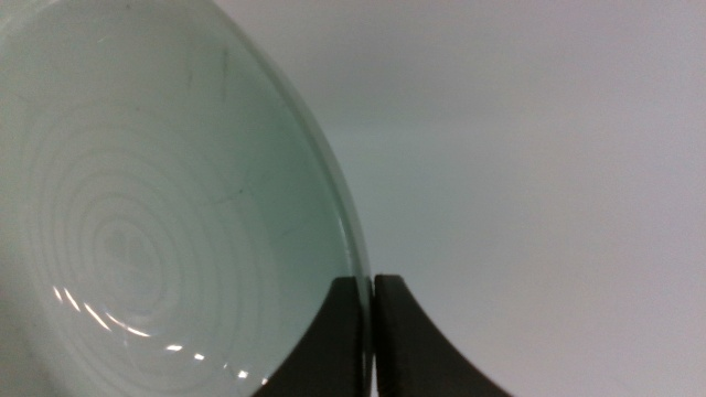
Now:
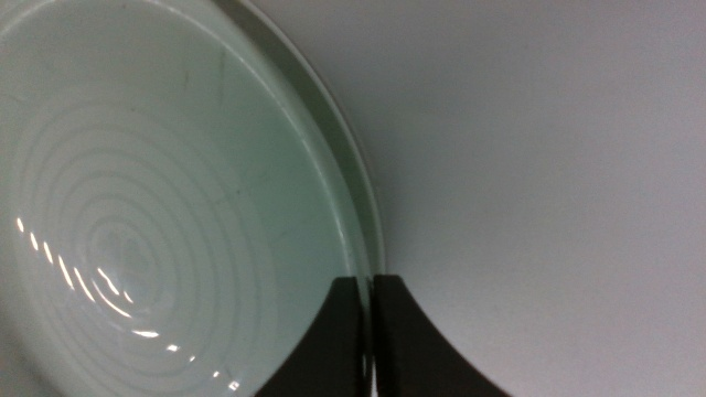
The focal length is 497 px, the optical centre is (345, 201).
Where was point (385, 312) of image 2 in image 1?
on the gripper
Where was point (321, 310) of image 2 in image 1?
on the gripper
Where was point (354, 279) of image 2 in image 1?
on the gripper
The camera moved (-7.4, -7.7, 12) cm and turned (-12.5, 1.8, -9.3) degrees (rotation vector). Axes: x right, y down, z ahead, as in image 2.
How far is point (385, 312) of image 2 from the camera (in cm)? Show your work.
Same point in image 1: it moves with the camera, so can't triangulate
Depth by eye ≈ 10.6 cm
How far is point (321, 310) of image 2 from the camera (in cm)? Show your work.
Same point in image 1: it moves with the camera, so can't triangulate
Depth by eye ≈ 10.6 cm
